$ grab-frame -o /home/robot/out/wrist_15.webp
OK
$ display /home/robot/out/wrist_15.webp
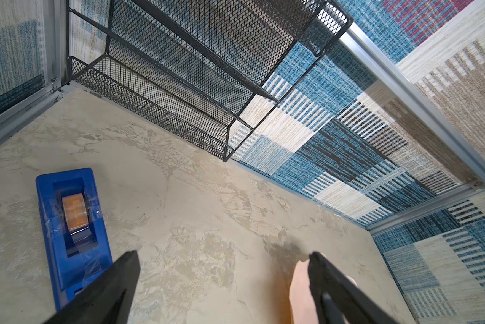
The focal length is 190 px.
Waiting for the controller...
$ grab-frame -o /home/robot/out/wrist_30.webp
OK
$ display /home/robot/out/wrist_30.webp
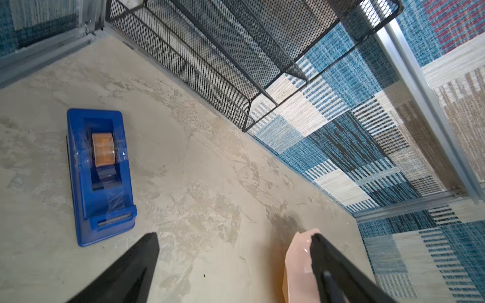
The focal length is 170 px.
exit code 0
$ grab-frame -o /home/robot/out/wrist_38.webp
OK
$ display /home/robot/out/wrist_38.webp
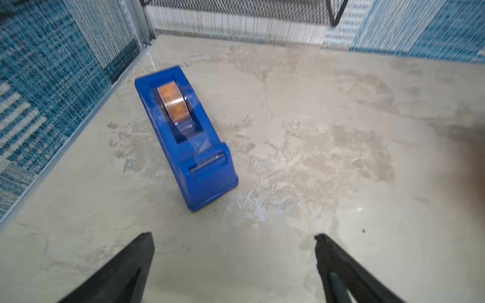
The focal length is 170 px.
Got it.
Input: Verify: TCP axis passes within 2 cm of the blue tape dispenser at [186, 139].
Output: no
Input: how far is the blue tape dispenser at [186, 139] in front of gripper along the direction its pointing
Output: around 9.7 cm
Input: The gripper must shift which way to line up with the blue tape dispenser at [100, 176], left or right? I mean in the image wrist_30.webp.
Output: left
